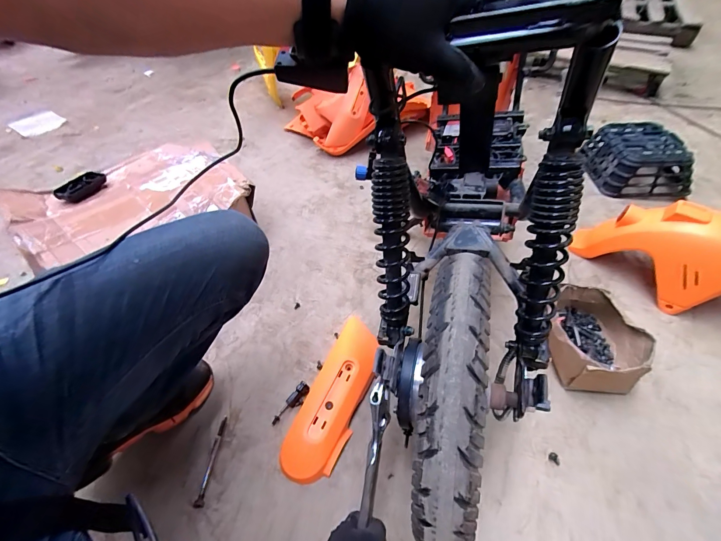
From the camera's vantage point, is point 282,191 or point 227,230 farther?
point 282,191

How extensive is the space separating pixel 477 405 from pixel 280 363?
0.51 meters

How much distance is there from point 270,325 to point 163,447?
0.30 metres

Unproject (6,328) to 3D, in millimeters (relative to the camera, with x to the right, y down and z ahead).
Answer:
(-360, 59, 343)

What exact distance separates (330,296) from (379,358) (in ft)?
1.29

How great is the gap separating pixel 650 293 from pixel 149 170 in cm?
129.2

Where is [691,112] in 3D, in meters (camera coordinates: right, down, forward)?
(1.484, -0.706, 1.507)

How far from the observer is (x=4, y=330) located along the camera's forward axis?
0.34m

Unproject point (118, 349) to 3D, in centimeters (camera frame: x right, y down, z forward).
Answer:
(-27.0, 8.8, 37.5)

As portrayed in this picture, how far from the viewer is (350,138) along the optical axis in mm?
1264

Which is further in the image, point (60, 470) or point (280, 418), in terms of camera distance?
point (280, 418)

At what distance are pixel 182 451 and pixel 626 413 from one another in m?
0.83

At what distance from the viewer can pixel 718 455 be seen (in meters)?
0.60

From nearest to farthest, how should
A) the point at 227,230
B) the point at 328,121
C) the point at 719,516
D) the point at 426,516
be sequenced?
the point at 426,516
the point at 227,230
the point at 719,516
the point at 328,121

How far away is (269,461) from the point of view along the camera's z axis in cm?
59.0

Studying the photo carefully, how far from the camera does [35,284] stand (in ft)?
1.17

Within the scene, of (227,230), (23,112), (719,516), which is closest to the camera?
(227,230)

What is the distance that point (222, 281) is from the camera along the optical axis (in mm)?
417

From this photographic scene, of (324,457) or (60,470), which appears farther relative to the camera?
(324,457)

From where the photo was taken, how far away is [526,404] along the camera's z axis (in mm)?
421

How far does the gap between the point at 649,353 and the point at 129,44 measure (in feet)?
2.94

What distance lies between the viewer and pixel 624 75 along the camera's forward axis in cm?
160.0

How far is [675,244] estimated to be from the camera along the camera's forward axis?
0.75m
